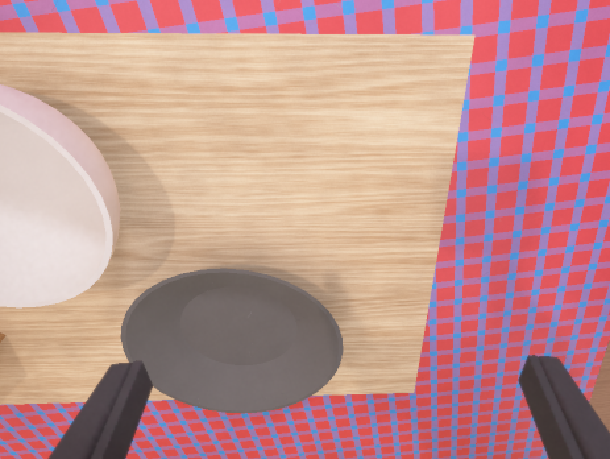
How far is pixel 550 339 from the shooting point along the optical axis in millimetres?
321

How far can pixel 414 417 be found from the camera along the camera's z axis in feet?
1.265

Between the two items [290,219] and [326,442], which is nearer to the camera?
[290,219]

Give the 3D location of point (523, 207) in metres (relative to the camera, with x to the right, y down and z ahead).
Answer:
(0.135, -0.013, 0.251)

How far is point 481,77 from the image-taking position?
20.7 cm

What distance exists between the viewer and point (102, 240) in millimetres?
242

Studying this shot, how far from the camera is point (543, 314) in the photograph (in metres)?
0.305

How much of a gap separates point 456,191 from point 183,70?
0.163 m

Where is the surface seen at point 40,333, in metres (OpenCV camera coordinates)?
(-0.187, 0.073, 0.329)

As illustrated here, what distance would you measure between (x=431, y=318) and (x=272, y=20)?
22.6 cm

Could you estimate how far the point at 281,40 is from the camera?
0.201m

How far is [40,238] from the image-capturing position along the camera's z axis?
10.20 inches

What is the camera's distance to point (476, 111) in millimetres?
217

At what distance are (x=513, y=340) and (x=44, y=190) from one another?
332mm

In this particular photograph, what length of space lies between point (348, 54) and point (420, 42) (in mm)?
35
